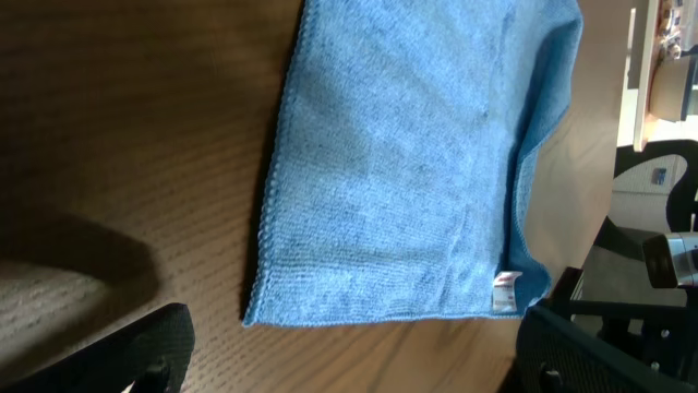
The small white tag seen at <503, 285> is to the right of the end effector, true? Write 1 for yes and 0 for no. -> 1
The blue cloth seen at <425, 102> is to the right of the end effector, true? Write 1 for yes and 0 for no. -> 1
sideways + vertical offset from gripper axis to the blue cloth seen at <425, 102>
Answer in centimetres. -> right: 3.9 centimetres / up: 3.5 centimetres
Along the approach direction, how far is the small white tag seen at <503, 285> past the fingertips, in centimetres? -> 15.9 centimetres
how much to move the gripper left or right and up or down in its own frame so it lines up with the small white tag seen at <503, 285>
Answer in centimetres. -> right: 12.6 centimetres / down: 12.2 centimetres
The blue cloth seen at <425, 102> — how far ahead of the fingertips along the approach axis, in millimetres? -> 117 millimetres
